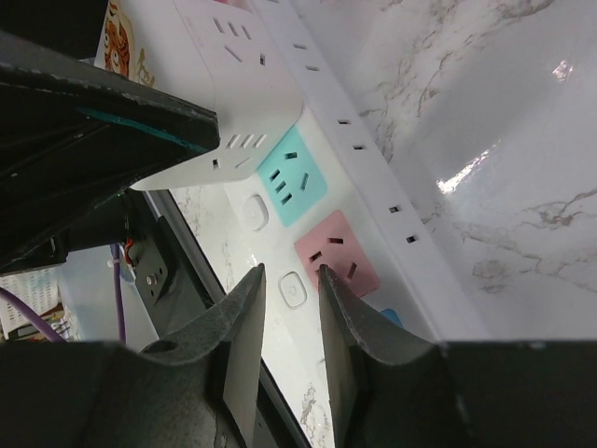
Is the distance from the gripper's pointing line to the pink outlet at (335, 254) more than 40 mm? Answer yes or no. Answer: no
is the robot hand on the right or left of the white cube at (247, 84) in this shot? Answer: right
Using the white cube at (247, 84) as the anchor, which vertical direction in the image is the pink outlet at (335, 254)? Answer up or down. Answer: down
